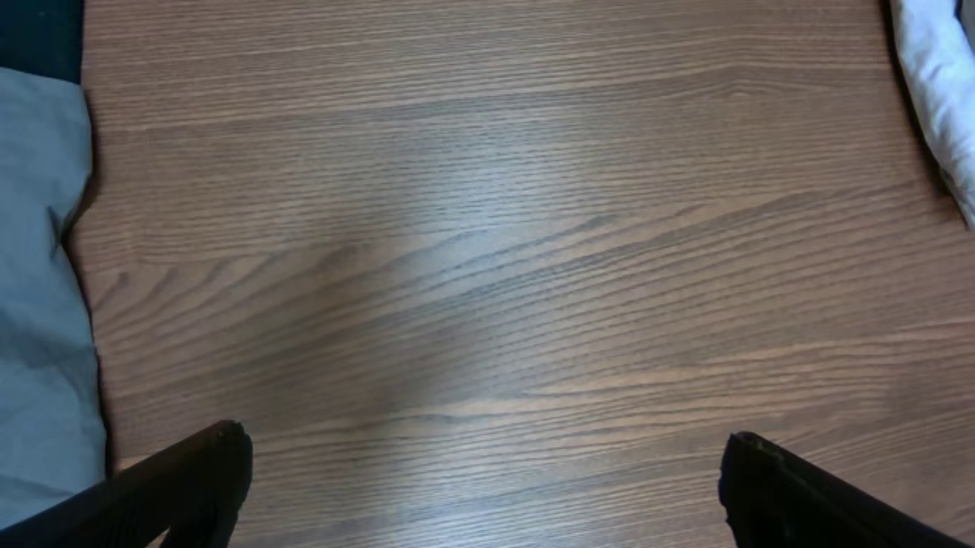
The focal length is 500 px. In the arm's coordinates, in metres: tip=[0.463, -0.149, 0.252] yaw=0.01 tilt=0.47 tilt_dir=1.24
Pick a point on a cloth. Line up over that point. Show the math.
Cloth: at (52, 431)
Spot straight below the gripper: (428, 316)
Offset right in the picture ~ -0.222 m
Offset up in the picture ~ -0.065 m
Picture right, in the arm's axes = (cos(yaw), sin(yaw)) = (cos(0.01), sin(0.01)) = (1.000, 0.010)
Picture up, in the arm's axes = (-sin(yaw), cos(yaw)) = (-0.010, 1.000)
Move = offset right * picture right + offset up * picture up = -0.222 * (1.000, 0.010) + (-0.065) * (-0.010, 1.000) = (-0.221, -0.067) m
Goal = tip + move = (0.463, -0.149) + (-0.221, -0.067) = (0.242, -0.216) m
Distance to move = sqrt((-0.221)**2 + (-0.067)**2) = 0.231 m
Already lined up (within 0.02 m)? 0.231 >= 0.02, so no
